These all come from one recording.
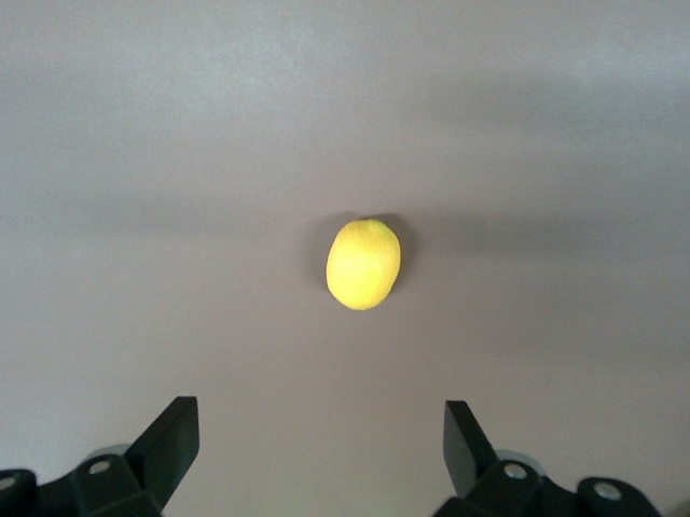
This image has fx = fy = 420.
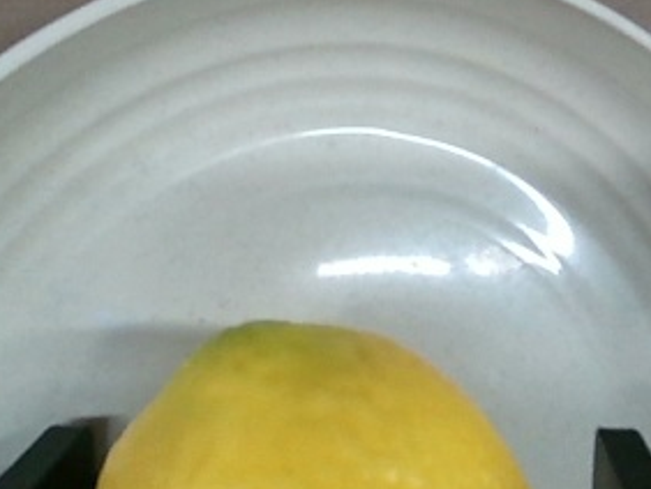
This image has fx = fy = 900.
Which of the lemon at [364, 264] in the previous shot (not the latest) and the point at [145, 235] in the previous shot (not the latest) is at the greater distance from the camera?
The point at [145, 235] in the previous shot (not the latest)
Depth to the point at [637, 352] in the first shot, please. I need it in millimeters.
417 millimetres
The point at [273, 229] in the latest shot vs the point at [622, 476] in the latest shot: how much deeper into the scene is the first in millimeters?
29 millimetres
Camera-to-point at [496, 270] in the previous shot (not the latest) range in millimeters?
396 millimetres
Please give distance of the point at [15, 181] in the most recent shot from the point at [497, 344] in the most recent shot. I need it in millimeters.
93 millimetres
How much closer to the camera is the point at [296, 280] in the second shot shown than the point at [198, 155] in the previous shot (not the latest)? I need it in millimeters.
214 millimetres
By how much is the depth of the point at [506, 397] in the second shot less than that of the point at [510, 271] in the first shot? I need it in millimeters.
218 millimetres
